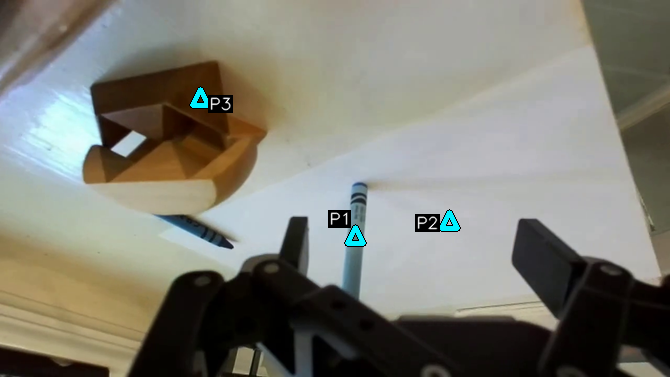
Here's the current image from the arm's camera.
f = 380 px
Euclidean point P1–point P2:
7cm
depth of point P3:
15cm
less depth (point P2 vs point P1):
point P1
